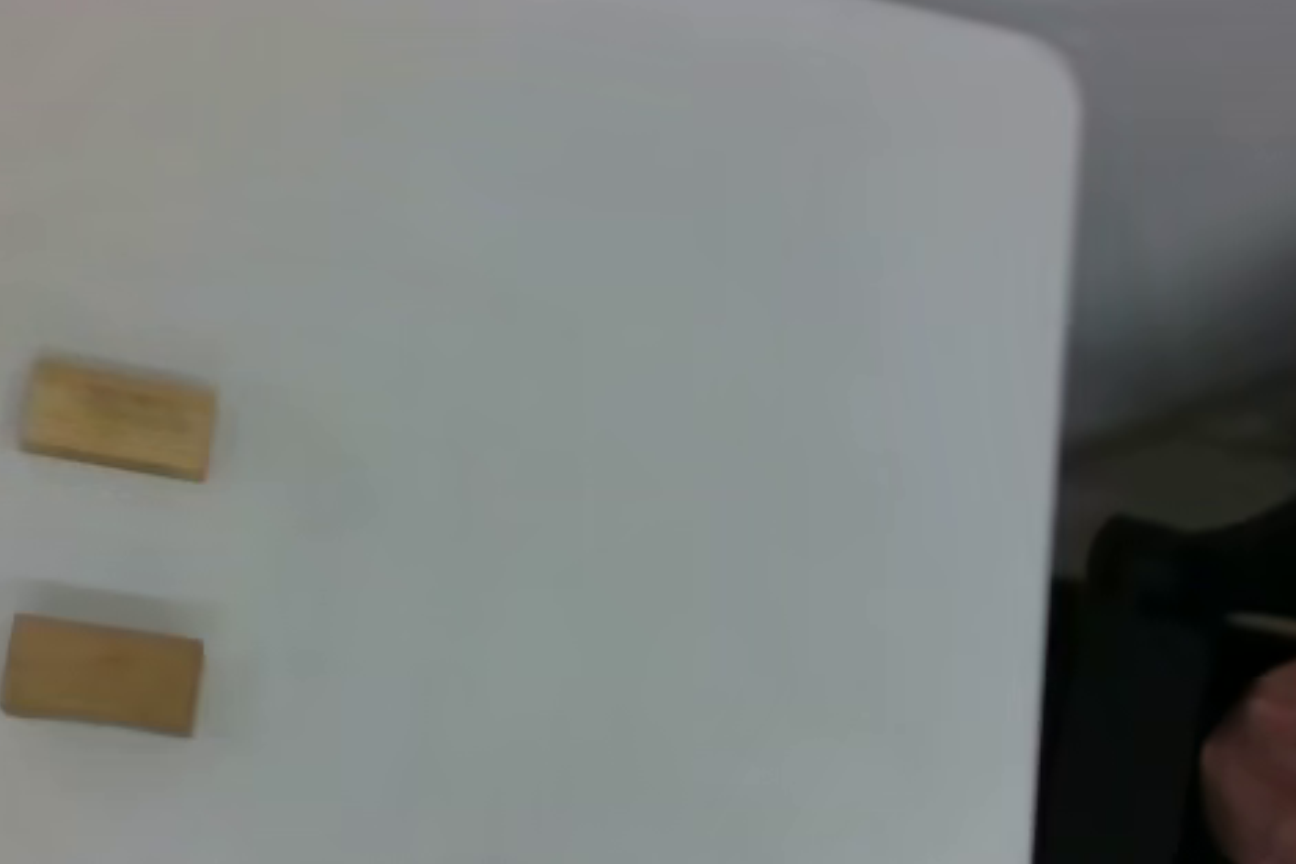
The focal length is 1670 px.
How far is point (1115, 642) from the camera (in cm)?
86.0
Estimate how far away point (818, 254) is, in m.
0.651
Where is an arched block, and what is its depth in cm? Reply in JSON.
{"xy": [105, 672], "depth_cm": 54.6}
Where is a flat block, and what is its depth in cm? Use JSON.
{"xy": [116, 416], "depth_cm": 57.4}
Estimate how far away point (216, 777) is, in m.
0.573
